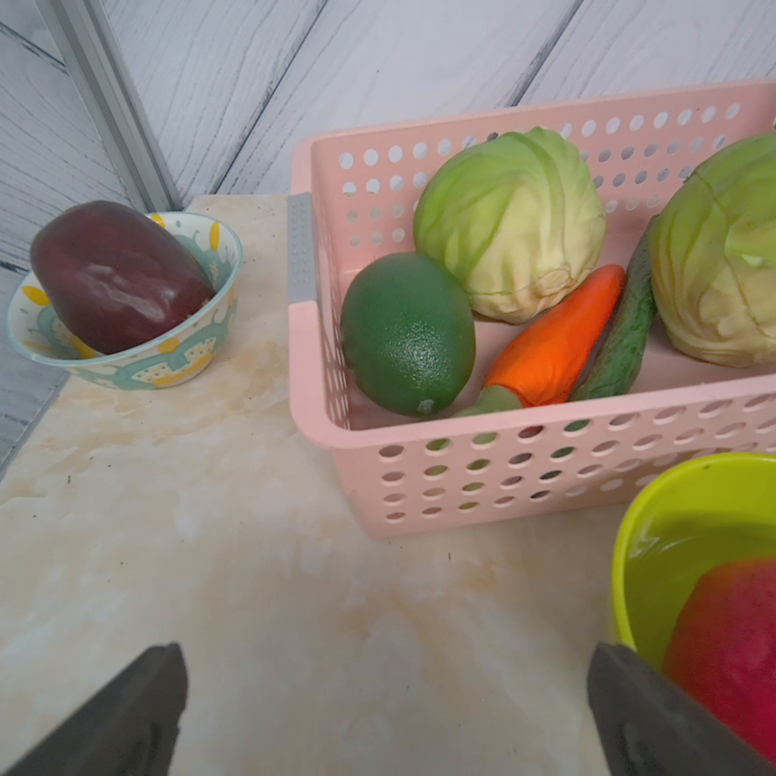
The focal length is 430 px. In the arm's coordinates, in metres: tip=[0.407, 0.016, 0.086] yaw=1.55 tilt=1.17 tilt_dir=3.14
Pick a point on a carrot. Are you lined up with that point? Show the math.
Carrot: at (533, 376)
Going straight down, the gripper lands at: (381, 704)
Gap right in the picture ≈ 0.072 m
Gap up in the picture ≈ 0.112 m
Picture right, in the arm's axes = (cos(yaw), sin(yaw)) = (cos(1.55), sin(1.55)) = (0.021, 1.000)
Picture up, in the arm's axes = (-sin(yaw), cos(yaw)) = (-1.000, 0.021)
Move = gap right × picture right + gap up × picture up = 0.072 × (0.021, 1.000) + 0.112 × (-1.000, 0.021) = (-0.110, 0.074) m
New position = tip + move = (0.407, 0.016) + (-0.110, 0.074) = (0.297, 0.090) m
Distance to move = √((-0.110)² + 0.074²) = 0.133 m
Lined up (within 0.02 m)? 0.133 ≥ 0.02, so no
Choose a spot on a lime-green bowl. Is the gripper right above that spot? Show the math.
Lime-green bowl: at (727, 507)
Going straight down, the gripper lands at: (381, 704)
Gap right in the picture ≈ 0.122 m
Gap up in the picture ≈ 0.049 m
Picture right, in the arm's axes = (cos(yaw), sin(yaw)) = (cos(1.55), sin(1.55)) = (0.021, 1.000)
Picture up, in the arm's axes = (-sin(yaw), cos(yaw)) = (-1.000, 0.021)
Move = gap right × picture right + gap up × picture up = 0.122 × (0.021, 1.000) + 0.049 × (-1.000, 0.021) = (-0.046, 0.123) m
New position = tip + move = (0.407, 0.016) + (-0.046, 0.123) = (0.361, 0.139) m
Distance to move = √((-0.046)² + 0.123²) = 0.131 m
Lined up (within 0.02 m)? 0.131 ≥ 0.02, so no
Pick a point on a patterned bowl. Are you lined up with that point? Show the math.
Patterned bowl: at (161, 362)
Going straight down, the gripper lands at: (381, 704)
Gap right in the picture ≈ -0.101 m
Gap up in the picture ≈ 0.125 m
Picture right, in the arm's axes = (cos(yaw), sin(yaw)) = (cos(1.55), sin(1.55)) = (0.021, 1.000)
Picture up, in the arm's axes = (-sin(yaw), cos(yaw)) = (-1.000, 0.021)
Move = gap right × picture right + gap up × picture up = -0.101 × (0.021, 1.000) + 0.125 × (-1.000, 0.021) = (-0.127, -0.098) m
New position = tip + move = (0.407, 0.016) + (-0.127, -0.098) = (0.280, -0.082) m
Distance to move = √((-0.127)² + (-0.098)²) = 0.160 m
Lined up (within 0.02 m)? 0.160 ≥ 0.02, so no
